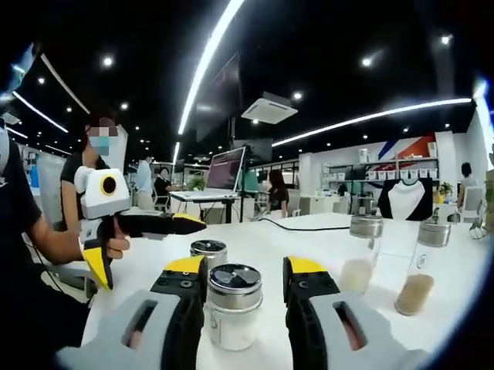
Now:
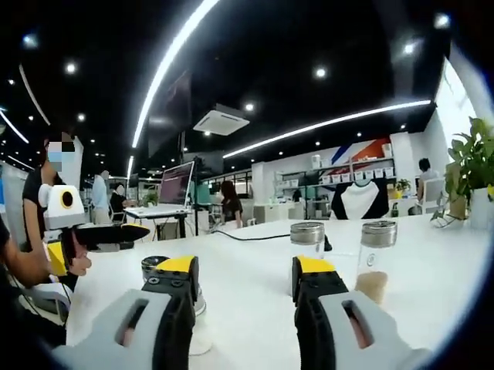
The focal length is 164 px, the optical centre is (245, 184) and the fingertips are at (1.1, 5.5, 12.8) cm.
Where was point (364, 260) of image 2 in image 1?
[415, 261]
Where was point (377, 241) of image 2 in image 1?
[432, 240]
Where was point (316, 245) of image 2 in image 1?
[372, 239]
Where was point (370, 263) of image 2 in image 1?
[420, 265]
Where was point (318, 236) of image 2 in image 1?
[377, 229]
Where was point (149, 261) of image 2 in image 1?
[199, 245]
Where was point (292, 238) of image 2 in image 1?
[352, 230]
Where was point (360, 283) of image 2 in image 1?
[409, 285]
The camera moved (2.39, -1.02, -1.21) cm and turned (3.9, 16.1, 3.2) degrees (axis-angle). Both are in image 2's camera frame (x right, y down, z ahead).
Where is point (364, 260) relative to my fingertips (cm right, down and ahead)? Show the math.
Match in image 1: (415, 261)
Lens distortion: too large to triangulate
Depth ≈ 15.1 cm
Right of the camera ≈ 15.4 cm
Down from the camera ≈ 9.8 cm
Offset = (right, down, depth) - fingertips = (15.4, 9.8, 15.1) - (1.1, 5.5, 12.8) = (14.3, 4.3, 2.3) cm
Between the fingers? no
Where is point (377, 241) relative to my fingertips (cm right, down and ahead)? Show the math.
Match in image 1: (432, 240)
Lens distortion: too large to triangulate
Depth ≈ 13.8 cm
Right of the camera ≈ 15.7 cm
Down from the camera ≈ 6.8 cm
Offset = (right, down, depth) - fingertips = (15.7, 6.8, 13.8) - (1.1, 5.5, 12.8) = (14.6, 1.3, 1.0) cm
Between the fingers? no
